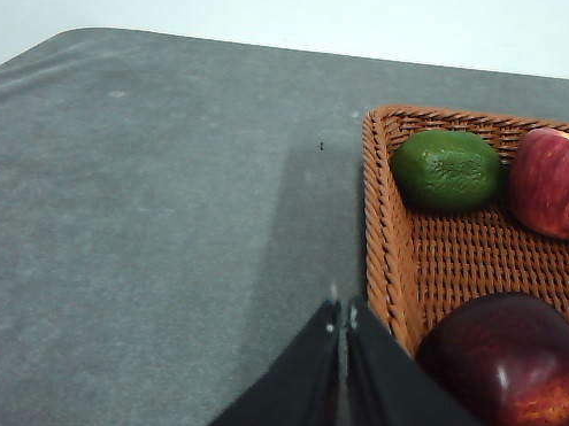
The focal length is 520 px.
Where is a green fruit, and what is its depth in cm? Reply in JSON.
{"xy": [446, 171], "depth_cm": 34.8}
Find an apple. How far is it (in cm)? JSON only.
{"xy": [567, 177], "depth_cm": 32.8}
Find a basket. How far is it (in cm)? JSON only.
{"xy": [431, 263], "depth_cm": 32.5}
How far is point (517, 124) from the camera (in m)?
0.408
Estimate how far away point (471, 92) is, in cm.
65.1
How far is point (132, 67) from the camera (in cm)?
59.6
